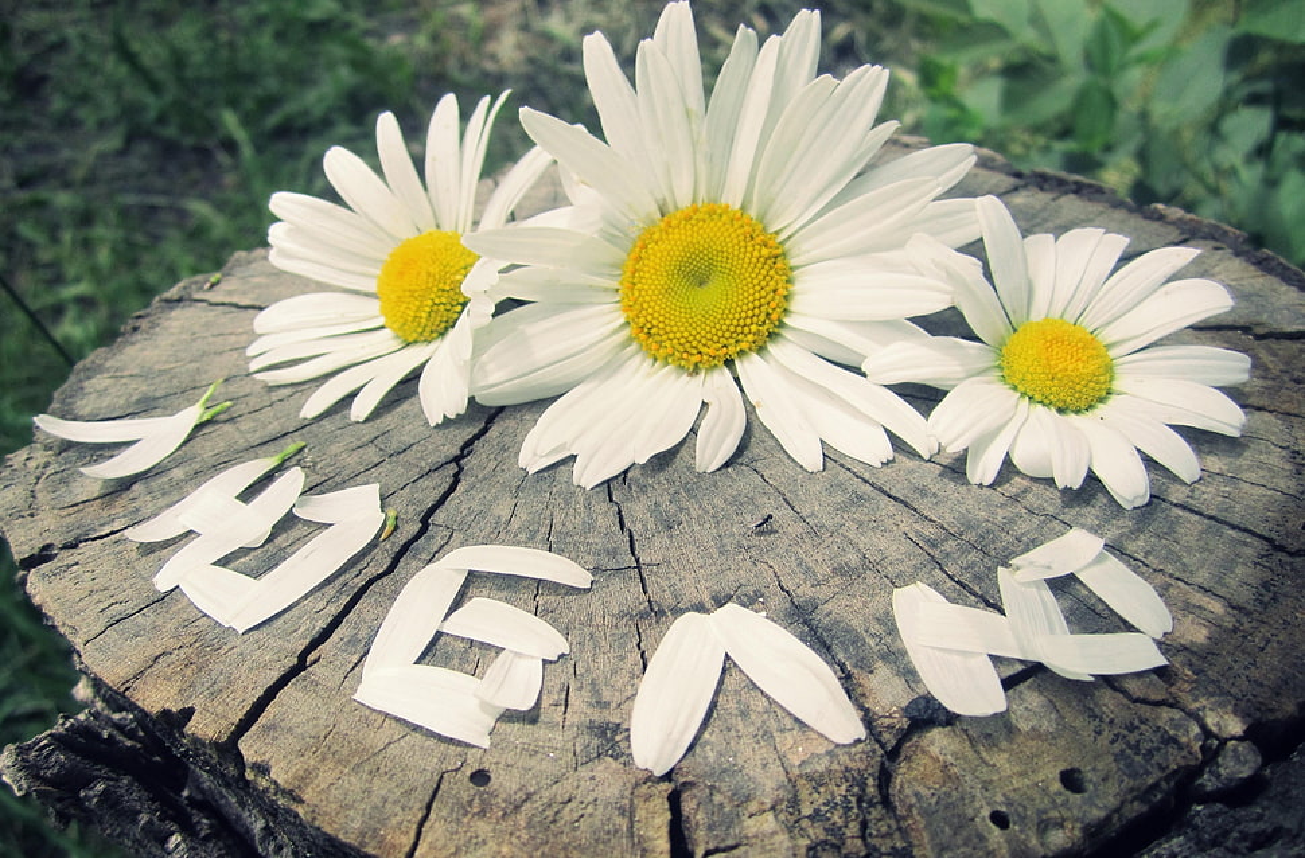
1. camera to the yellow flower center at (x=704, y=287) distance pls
About 0.200 meters.
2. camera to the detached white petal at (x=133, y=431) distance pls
About 0.215 meters.
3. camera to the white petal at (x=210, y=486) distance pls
About 0.200 meters.
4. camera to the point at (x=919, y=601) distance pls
About 0.171 meters.
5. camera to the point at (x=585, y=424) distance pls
About 0.194 meters.
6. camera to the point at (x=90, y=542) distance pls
About 0.196 meters.
